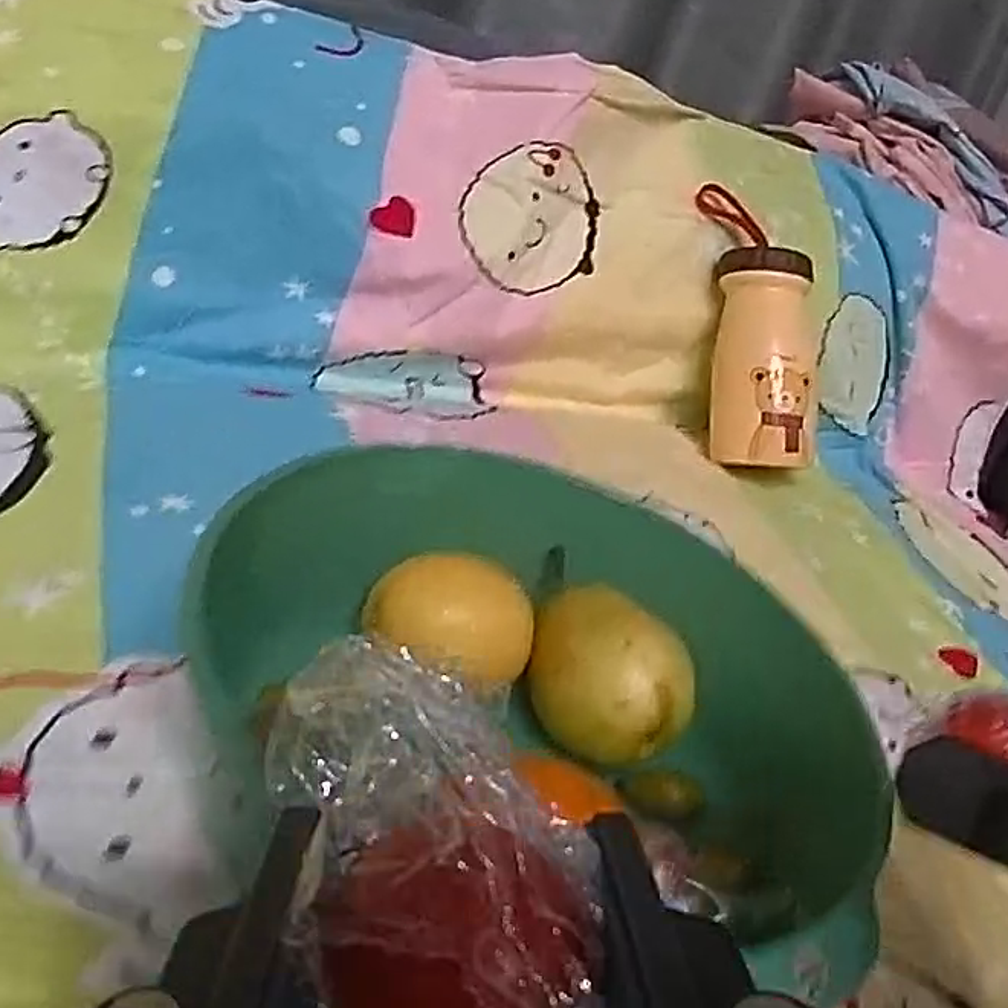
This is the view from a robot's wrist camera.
Input: If the photo is cropped starting at the upper edge, would the yellow bear-print bottle at (759,362) be removed before the yellow lemon?
Output: Yes
Input: Counting the yellow pear and the yellow lemon, how many lie further right in the image than the yellow lemon: one or none?
Output: One
Input: If the yellow pear were moved to exactly where the yellow bear-print bottle at (759,362) is, would it look bigger in the photo?
Output: No
Input: If the gripper always grabs whichever remaining object is closest to the camera, would it grab the yellow lemon earlier than the yellow bear-print bottle at (759,362)?
Output: Yes
Input: Turned a quarter turn clockwise, would the yellow bear-print bottle at (759,362) sit above the yellow lemon in the picture?
Output: No
